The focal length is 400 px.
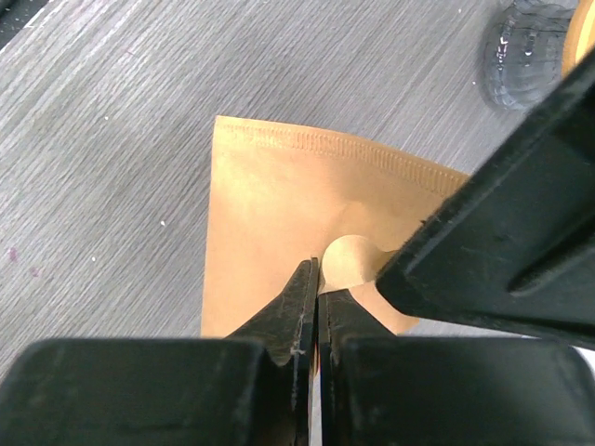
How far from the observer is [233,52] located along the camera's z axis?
0.925 ft

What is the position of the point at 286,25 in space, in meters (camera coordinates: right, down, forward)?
(-0.007, -0.145, 0.295)

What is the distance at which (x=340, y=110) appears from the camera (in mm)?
338

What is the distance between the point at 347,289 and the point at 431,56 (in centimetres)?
33.1

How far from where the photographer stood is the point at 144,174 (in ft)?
0.91

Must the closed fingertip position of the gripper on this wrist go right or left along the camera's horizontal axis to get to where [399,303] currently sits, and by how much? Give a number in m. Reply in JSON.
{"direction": "right", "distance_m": 0.021}

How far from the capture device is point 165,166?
28.2cm

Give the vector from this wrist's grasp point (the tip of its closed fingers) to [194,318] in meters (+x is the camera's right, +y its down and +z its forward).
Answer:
(-0.089, 0.059, 0.177)

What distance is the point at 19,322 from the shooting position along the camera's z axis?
26.6 centimetres

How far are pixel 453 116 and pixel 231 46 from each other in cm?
24.3

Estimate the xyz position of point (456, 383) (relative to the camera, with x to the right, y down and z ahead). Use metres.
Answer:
(0.012, 0.013, 0.031)

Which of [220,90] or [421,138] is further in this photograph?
[421,138]

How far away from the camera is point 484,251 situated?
88mm

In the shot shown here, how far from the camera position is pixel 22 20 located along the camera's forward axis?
0.739ft

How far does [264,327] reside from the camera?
8.4cm

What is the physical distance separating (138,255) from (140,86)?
11.4cm

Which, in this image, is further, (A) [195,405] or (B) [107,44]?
(B) [107,44]

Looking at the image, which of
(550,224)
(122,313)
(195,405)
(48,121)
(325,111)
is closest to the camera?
(195,405)

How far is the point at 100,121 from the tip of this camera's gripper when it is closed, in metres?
0.18

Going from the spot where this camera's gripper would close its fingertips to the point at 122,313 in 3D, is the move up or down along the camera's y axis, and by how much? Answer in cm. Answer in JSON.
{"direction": "down", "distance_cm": 4.8}

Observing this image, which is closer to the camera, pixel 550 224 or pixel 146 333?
pixel 550 224

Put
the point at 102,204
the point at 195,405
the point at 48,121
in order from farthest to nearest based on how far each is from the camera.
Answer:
the point at 102,204 → the point at 48,121 → the point at 195,405

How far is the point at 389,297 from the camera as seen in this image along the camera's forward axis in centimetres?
11.3

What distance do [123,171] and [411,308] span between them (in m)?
0.22

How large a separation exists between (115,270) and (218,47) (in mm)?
169

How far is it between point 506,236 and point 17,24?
0.27 m

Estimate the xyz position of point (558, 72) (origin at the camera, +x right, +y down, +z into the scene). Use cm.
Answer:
(24.1, -14.0, 35.3)
